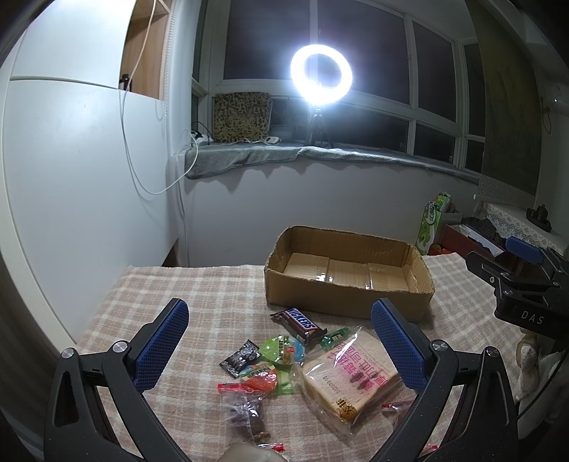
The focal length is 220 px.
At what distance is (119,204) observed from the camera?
385 mm

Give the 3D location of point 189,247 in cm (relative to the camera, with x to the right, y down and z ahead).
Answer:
(-36.8, 4.6, 83.1)

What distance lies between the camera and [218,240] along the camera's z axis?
0.83m

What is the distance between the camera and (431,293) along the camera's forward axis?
0.25m

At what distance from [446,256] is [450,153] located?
1.88m

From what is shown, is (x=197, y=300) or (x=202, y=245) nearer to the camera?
(x=197, y=300)

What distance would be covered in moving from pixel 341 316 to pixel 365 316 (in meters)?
0.04

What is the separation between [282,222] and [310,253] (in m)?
0.39

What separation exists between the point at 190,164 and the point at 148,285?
1.585 feet

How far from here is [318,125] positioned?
2.689 feet

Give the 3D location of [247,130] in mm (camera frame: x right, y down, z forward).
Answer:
(-211, -674, 1263)

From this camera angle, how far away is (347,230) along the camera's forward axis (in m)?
0.88

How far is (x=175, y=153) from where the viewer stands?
0.69 meters

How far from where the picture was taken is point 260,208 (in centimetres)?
79.7

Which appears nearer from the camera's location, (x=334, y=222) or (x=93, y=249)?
(x=93, y=249)

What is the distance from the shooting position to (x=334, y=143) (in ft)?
4.64

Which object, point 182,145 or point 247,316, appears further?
point 182,145

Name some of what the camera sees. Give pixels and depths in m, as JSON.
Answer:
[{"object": "bagged sandwich", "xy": [350, 377], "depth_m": 0.173}, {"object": "cardboard box", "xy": [341, 302], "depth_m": 0.287}, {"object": "round green jelly cup", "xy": [283, 349], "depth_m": 0.234}, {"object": "small black candy", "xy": [239, 358], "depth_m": 0.229}, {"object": "checked tablecloth", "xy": [199, 295], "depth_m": 0.338}]
